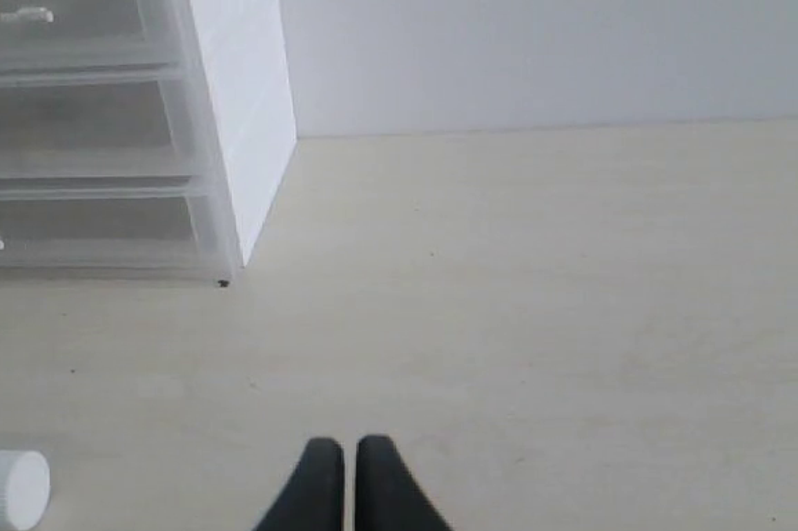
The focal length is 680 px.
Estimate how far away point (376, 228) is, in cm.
55.2
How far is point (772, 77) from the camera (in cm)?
64.4
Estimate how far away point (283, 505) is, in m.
0.090
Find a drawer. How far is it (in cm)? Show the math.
Pixel: (115, 130)
Endpoints: (54, 88), (56, 176)
Apparent span = √((56 − 54)² + (176 − 88)²) = 88 px
Physical span ≈ 6.0 cm
Depth = focal length × physical span / apparent span = 680 × 6.0 / 88 = 46.4 cm
